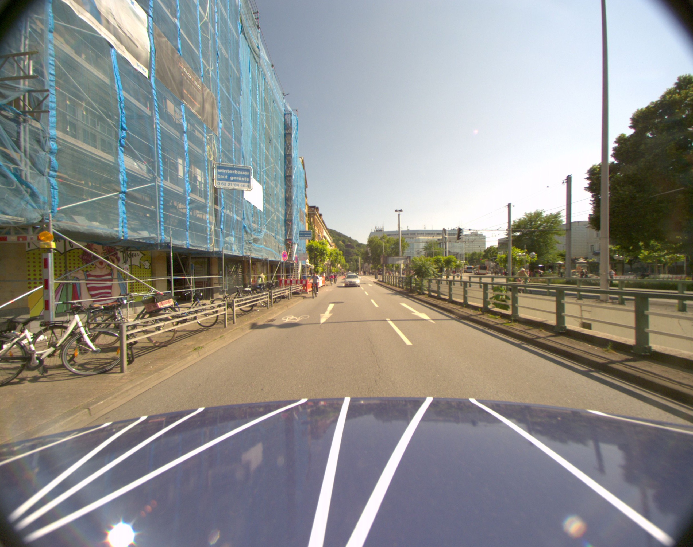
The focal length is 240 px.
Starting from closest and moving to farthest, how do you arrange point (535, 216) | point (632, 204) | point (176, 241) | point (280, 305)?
1. point (176, 241)
2. point (280, 305)
3. point (632, 204)
4. point (535, 216)

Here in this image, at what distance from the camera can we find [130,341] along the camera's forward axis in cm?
395

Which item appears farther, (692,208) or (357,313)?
(692,208)

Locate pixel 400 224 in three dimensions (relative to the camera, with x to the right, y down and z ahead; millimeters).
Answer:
(9482, -9213, 43682)

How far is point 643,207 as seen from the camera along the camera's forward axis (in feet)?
56.8

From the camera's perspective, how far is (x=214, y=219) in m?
11.1

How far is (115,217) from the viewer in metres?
6.50

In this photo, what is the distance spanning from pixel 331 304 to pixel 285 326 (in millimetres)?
5267

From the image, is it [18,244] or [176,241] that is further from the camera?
[176,241]

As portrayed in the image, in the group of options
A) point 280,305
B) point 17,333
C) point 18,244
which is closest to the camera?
point 17,333

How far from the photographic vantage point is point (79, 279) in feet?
24.4

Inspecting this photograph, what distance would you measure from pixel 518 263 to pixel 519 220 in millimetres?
31696

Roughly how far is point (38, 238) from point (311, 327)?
639cm

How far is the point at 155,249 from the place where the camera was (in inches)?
305

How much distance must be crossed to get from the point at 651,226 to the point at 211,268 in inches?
1158

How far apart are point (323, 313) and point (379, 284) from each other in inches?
931

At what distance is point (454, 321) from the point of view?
29.0ft

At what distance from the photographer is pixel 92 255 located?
780cm

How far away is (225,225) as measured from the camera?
45.6 ft

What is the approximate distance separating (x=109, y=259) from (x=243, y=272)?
10412 mm

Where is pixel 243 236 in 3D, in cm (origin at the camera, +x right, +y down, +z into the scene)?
(-716, -274, 1666)

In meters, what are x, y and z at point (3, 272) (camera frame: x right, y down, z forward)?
(-8.05, -0.08, 5.68)

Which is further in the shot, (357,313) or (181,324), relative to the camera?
(357,313)
